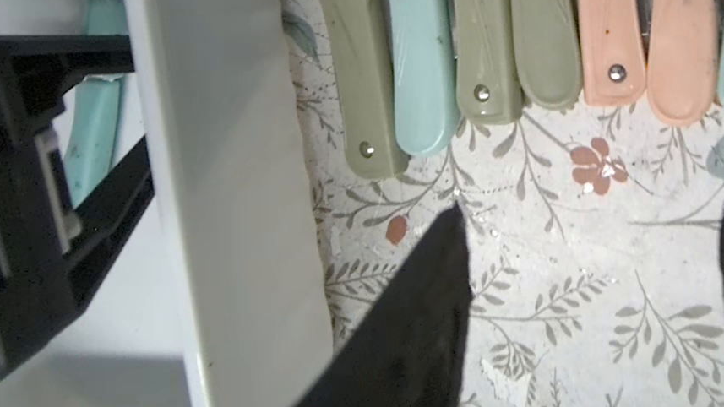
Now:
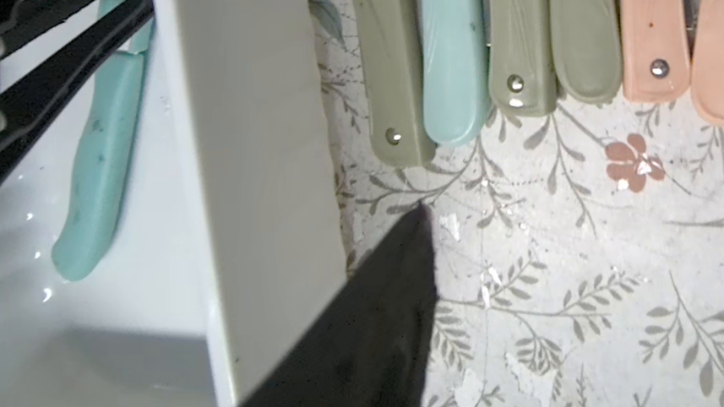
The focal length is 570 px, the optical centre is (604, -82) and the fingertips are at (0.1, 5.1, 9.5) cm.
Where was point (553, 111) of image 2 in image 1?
[519, 118]
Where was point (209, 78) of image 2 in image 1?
[187, 106]
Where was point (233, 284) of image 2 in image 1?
[210, 308]
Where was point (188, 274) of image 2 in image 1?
[167, 299]
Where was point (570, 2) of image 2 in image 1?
[531, 13]
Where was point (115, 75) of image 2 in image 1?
[91, 102]
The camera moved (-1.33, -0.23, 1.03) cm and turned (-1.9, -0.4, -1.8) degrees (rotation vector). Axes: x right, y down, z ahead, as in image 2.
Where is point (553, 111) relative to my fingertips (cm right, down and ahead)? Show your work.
Match in image 1: (519, 118)
Lens distortion: small
Corrected for the turn = (519, 118) rotated by (1.9, 0.4, 1.8) degrees = (518, 94)
Parallax in x = 518 - 553 = -35 px
Pixels from centre = 518 - 604 = -86 px
Depth = (focal length · move right - pixels from centre · move ahead) / parallax = (570 · (-1.33) - (-86) · 1.03) / (-35) = (-758.1 - (-88.58)) / (-35) = -669.52 / (-35) = 19.1 cm
Right of the camera ≈ -1.7 cm
Down from the camera ≈ 6.0 cm
Offset = (right, down, depth) - fingertips = (-1.7, 6.0, 19.1) - (0.1, 5.1, 9.5) = (-1.8, 0.9, 9.6) cm
Would the fingertips close on that exact spot? no
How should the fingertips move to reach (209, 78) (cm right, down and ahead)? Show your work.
Match in image 1: (187, 106)
Lens distortion: small, but non-square pixels can throw off triangulation
Depth by eye ≈ 14.4 cm
Right of the camera ≈ -10.0 cm
Down from the camera ≈ 3.8 cm
Offset = (right, down, depth) - fingertips = (-10.0, 3.8, 14.4) - (0.1, 5.1, 9.5) = (-10.1, -1.3, 4.9) cm
Would the fingertips close on that exact spot? no
